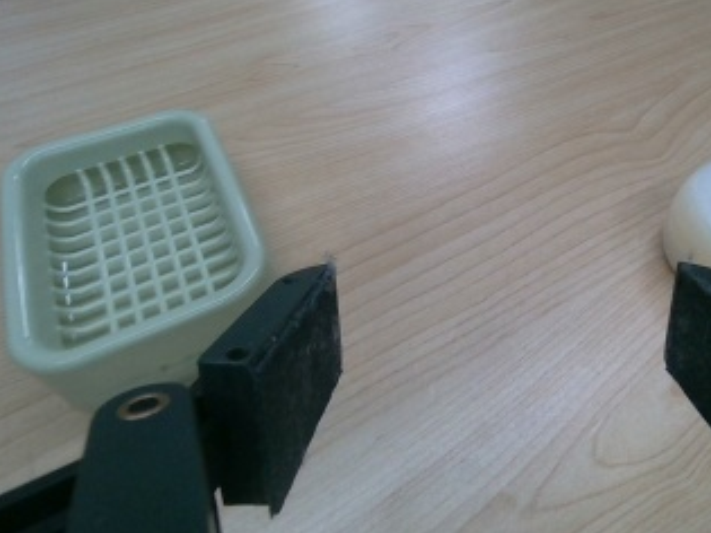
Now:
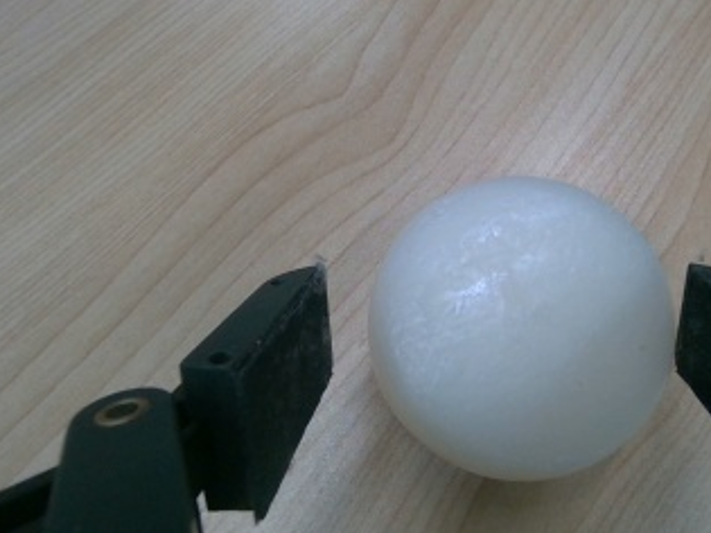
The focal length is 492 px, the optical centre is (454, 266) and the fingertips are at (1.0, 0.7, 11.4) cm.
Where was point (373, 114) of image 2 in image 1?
[647, 143]
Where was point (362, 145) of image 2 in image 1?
[641, 154]
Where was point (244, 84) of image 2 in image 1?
[574, 113]
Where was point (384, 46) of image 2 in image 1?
[655, 115]
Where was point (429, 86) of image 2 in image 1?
[681, 139]
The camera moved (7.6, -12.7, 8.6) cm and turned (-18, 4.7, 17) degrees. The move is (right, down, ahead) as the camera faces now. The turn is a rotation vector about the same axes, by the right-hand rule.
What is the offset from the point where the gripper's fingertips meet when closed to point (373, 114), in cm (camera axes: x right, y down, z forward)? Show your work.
Match in image 1: (647, 143)
Lens distortion: small
Without the rotation = (647, 143) rotated by (18, -4.7, -17) degrees = (554, -89)
Parallax in y = -89 - 114 = -203 px
Pixels from centre = -89 - 266 = -355 px
Depth = (focal length · move down - pixels from centre · move ahead) / parallax = (492 · (-12.7) - (-355) · 8.6) / (-203) = (-6248.4 - (-3053)) / (-203) = -3195.4 / (-203) = 15.7 cm
Right of the camera = (x - centre x) · depth / focal length = (373 - 454) · 15.7 / 492 = -2.6 cm
Down from the camera = (y - centre y) · depth / focal length = (114 - 266) · 15.7 / 492 = -4.9 cm
Offset = (right, down, depth) - fingertips = (-2.6, -4.9, 15.7) - (1.0, 0.7, 11.4) = (-3.6, -5.6, 4.3) cm
Between the fingers? no
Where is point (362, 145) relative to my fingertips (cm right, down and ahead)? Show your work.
Match in image 1: (641, 154)
Lens distortion: small
Without the rotation = (641, 154) rotated by (18, -4.7, -17) degrees = (551, -73)
Parallax in y = -73 - 145 = -218 px
Pixels from centre = -73 - 266 = -339 px
Depth = (focal length · move down - pixels from centre · move ahead) / parallax = (492 · (-12.7) - (-339) · 8.6) / (-218) = (-6248.4 - (-2915.4)) / (-218) = -3333 / (-218) = 15.3 cm
Right of the camera = (x - centre x) · depth / focal length = (362 - 454) · 15.3 / 492 = -2.9 cm
Down from the camera = (y - centre y) · depth / focal length = (145 - 266) · 15.3 / 492 = -3.8 cm
Offset = (right, down, depth) - fingertips = (-2.9, -3.8, 15.3) - (1.0, 0.7, 11.4) = (-3.9, -4.5, 3.9) cm
Between the fingers? no
